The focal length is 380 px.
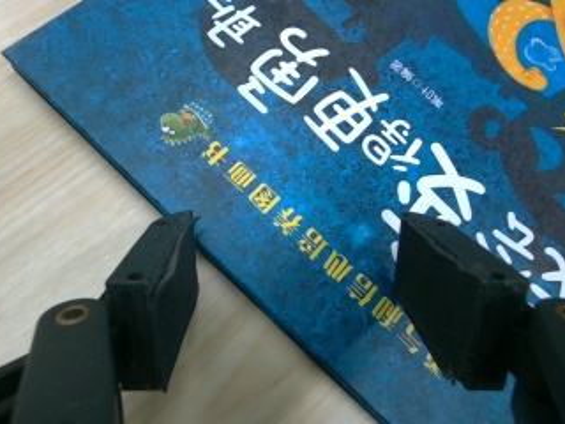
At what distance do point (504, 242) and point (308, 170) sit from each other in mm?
62

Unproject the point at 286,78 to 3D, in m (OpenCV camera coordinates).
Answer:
(0.001, -0.043, 0.125)

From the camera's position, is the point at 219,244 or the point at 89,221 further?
the point at 89,221

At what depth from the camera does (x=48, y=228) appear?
12.5 centimetres

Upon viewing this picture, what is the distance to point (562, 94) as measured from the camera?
0.477ft

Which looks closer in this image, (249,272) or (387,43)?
(249,272)

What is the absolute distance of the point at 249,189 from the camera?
0.344ft

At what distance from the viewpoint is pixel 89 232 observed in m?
0.13

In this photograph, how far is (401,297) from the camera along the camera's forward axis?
9.6 cm

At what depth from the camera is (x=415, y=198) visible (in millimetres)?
115

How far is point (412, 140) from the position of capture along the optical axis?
12.3cm

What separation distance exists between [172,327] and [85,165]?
86 millimetres

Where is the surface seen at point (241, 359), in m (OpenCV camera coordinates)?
(-0.013, 0.047, 0.121)

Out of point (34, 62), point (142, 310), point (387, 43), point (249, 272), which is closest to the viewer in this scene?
point (142, 310)

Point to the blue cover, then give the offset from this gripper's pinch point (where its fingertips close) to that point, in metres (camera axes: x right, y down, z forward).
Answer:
(316,113), offset (0.006, -0.038, 0.007)

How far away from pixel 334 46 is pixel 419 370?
0.351 feet

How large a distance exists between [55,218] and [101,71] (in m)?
0.05

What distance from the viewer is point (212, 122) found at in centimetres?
11.2
